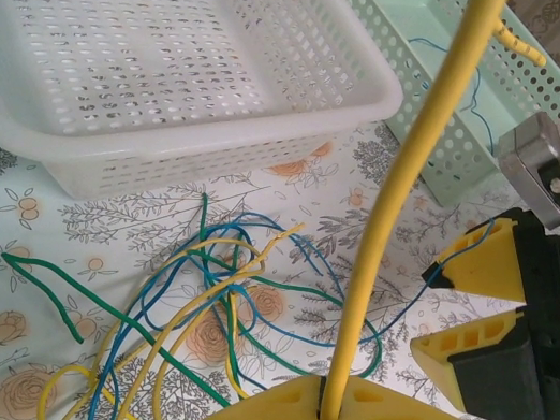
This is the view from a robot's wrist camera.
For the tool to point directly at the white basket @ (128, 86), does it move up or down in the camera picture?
In the picture, up.
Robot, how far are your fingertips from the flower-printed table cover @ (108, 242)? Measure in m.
It measures 0.235 meters.
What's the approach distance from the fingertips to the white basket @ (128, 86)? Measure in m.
0.289 meters.
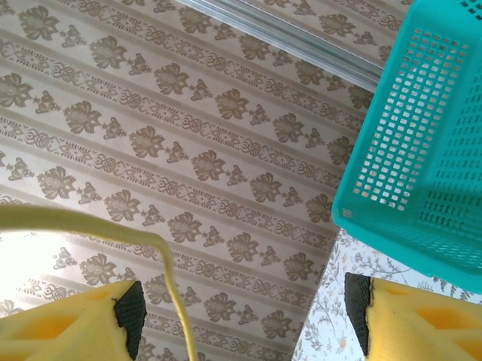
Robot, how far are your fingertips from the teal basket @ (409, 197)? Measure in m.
It measures 0.395 meters.
